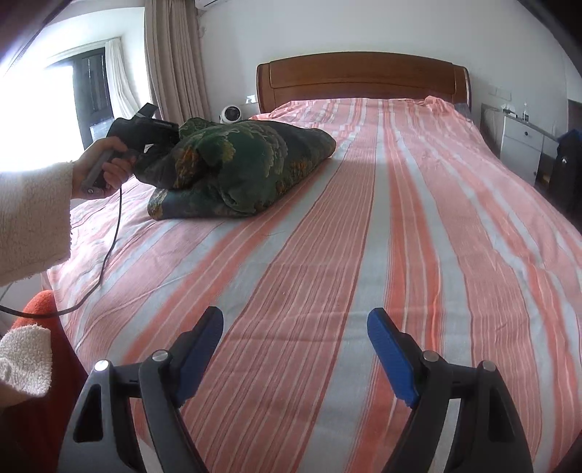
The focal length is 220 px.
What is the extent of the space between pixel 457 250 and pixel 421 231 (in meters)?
0.05

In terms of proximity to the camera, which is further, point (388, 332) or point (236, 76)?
point (236, 76)

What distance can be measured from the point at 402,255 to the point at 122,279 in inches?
12.78

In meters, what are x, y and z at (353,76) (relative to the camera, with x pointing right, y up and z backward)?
(0.469, 1.373, -1.324)

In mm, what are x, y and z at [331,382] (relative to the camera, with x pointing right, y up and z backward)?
(23, -81, -118)

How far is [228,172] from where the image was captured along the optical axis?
0.27m

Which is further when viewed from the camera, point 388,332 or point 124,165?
point 124,165

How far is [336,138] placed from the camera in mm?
691

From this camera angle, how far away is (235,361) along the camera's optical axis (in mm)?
135

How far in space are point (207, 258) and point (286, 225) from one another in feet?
0.33

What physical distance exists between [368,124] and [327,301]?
1084mm

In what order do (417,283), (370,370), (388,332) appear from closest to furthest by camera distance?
1. (388,332)
2. (370,370)
3. (417,283)

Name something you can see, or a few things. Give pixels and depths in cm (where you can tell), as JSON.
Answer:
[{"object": "wooden headboard", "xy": [363, 76], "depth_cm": 129.6}, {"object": "bed", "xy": [363, 255], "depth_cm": 20.7}, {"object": "fuzzy cream sleeve", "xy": [32, 222]}]

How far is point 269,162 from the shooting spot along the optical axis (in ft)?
0.98

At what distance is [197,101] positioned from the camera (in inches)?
73.40

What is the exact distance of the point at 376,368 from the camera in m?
0.12

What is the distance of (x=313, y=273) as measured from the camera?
19.4 centimetres

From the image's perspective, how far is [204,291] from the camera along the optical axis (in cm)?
19.3
